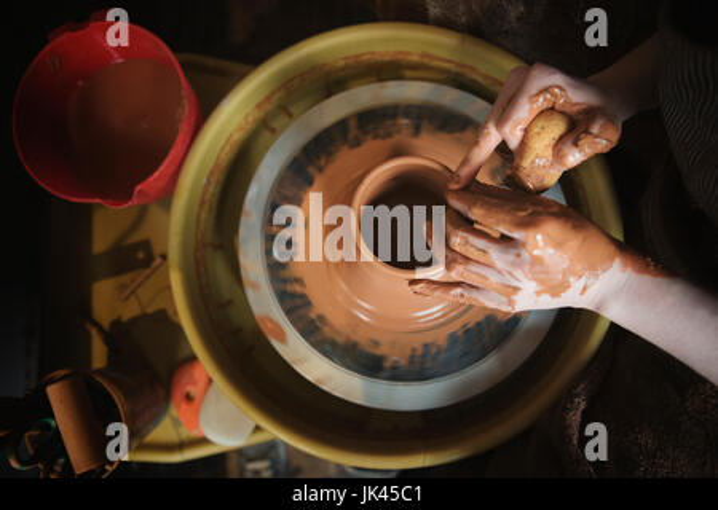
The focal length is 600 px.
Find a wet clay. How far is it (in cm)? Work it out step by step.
Position in the image: (377, 281)
Opposite edges: (377, 354), (385, 137)
Span in the image = √((385 − 377)² + (354 − 137)²) = 217 px
Physical span ≈ 19.0 cm
Depth = focal length × physical span / span in the image = 600 × 19.0 / 217 = 52.5 cm
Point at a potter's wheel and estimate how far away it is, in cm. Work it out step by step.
Position in the image: (235, 295)
Opposite edges: (280, 56), (417, 464)
Span in the image = √((417 − 280)² + (464 − 56)²) = 430 px
Physical span ≈ 41.5 cm
Depth = focal length × physical span / span in the image = 600 × 41.5 / 430 = 57.9 cm
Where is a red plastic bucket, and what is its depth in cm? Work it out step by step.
Position in the image: (55, 115)
Opposite edges: (59, 29), (125, 206)
Span in the image = √((125 − 59)² + (206 − 29)²) = 189 px
Physical span ≈ 18.3 cm
Depth = focal length × physical span / span in the image = 600 × 18.3 / 189 = 58.1 cm
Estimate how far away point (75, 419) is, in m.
0.507
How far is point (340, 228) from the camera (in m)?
0.502
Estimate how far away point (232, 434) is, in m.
0.623
